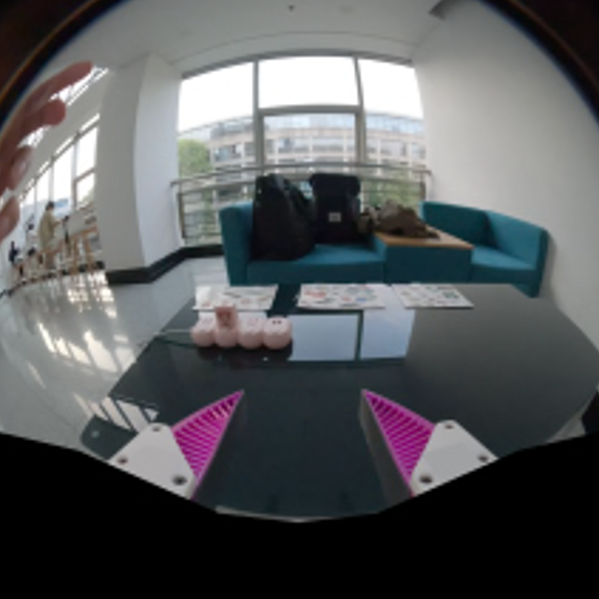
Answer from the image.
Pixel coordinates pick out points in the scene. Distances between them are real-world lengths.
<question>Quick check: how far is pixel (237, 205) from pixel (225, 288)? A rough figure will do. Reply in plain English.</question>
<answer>The straight-line distance between pixel (237, 205) and pixel (225, 288) is 0.45 meters.</answer>
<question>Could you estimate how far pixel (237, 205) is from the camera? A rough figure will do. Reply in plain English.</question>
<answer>The range from the camera to pixel (237, 205) is 0.98 meters.</answer>
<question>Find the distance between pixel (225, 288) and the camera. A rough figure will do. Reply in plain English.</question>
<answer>The distance from the camera to pixel (225, 288) is 0.73 meters.</answer>
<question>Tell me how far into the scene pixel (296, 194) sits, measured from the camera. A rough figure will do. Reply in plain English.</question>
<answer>The z-distance from the camera to pixel (296, 194) is 1.20 meters.</answer>
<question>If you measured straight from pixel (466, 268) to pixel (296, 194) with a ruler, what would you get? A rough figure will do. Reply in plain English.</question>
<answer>Straight-line distance, pixel (466, 268) to pixel (296, 194): 0.93 meters.</answer>
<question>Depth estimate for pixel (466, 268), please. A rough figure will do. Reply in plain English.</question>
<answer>Seen from the camera, pixel (466, 268) lies at a depth of 0.98 meters.</answer>
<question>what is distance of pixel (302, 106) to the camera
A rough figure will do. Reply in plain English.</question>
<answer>Along the camera's viewing axis, pixel (302, 106) is 2.43 meters out.</answer>
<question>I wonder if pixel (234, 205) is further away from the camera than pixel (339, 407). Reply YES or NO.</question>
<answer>YES</answer>
